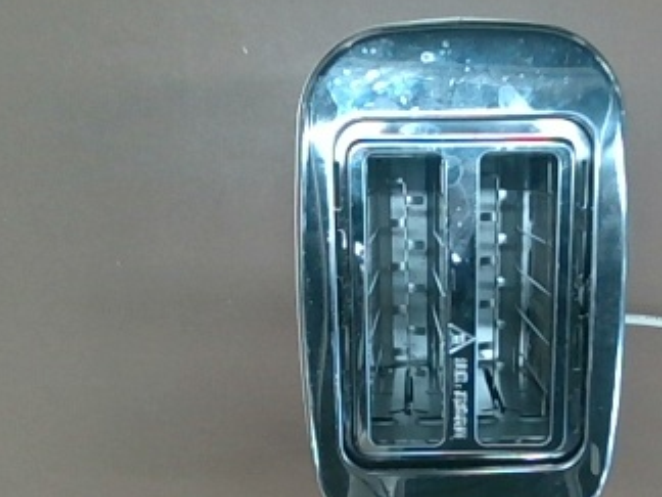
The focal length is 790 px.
**The spot at (287,101) is it farther from camera than the toaster @ (460,336)?**
Yep

**What is the distance between the camera and the spot at (109,197)? Use cm.**
56.4 cm

**How far is the toaster @ (460,336) to the spot at (452,309)? Use cm.**
1.3 cm

**what depth is the spot at (507,352) at
Use cm.**
37.8 cm

**From this vantage point, how far off is the spot at (227,195)? Use cm.**
55.7 cm

**How far back from the lens is the spot at (511,491)? Use cm.**
37.3 cm

**How much distance lies between the spot at (109,197) and the spot at (227,195), point to point? Use cm.**
8.1 cm

